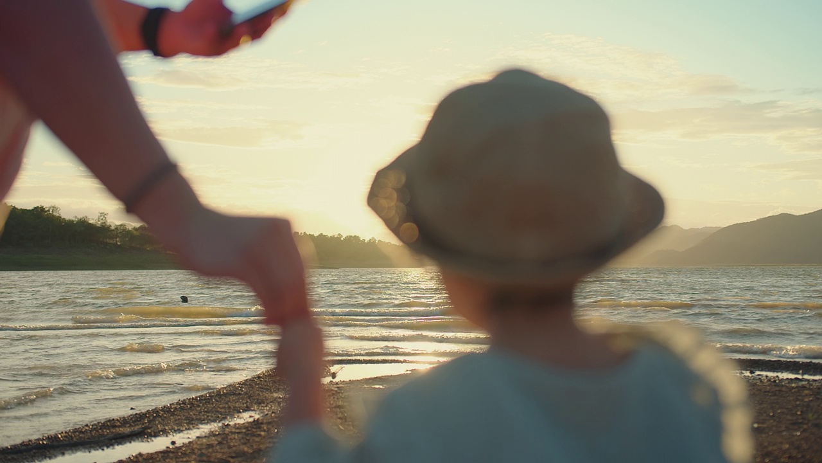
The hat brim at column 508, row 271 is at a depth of 109.8 cm.
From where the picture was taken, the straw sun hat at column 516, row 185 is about 110.0 cm away.
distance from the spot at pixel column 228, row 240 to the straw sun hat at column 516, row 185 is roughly 37.4 cm
